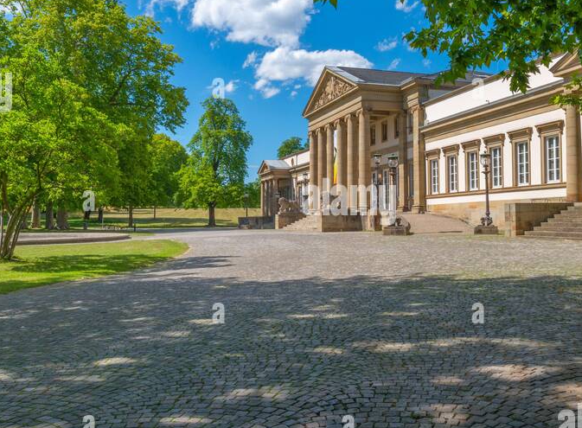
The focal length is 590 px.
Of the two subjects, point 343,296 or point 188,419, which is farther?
point 343,296

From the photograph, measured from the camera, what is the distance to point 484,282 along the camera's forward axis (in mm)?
11591

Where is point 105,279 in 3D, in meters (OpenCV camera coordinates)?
(-4.45, 1.62, 14.89)

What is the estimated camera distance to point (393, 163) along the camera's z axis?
41.0 metres

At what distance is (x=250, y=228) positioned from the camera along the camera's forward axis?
64233 millimetres

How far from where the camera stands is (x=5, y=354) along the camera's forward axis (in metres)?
7.02

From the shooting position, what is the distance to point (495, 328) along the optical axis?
7.13 meters

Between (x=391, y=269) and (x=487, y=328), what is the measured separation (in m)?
7.75

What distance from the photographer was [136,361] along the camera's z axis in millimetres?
6364

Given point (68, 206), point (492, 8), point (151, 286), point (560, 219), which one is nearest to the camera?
point (492, 8)

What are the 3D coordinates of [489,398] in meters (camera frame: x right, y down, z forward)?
(1.57, 1.46, 4.52)

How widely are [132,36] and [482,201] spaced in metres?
28.2

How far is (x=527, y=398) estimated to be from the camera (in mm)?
4452

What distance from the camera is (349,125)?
2113 inches

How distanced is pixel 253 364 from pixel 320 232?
127 feet

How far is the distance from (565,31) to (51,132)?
1410cm

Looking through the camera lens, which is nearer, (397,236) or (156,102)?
(397,236)

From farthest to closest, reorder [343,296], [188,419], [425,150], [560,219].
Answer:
[425,150], [560,219], [343,296], [188,419]

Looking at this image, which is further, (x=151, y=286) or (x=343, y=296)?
(x=151, y=286)

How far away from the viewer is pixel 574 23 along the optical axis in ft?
28.5

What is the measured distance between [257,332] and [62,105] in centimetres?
1348

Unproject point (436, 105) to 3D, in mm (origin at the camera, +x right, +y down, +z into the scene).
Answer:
(11229, -8318, 45174)

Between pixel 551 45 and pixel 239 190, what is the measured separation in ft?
218
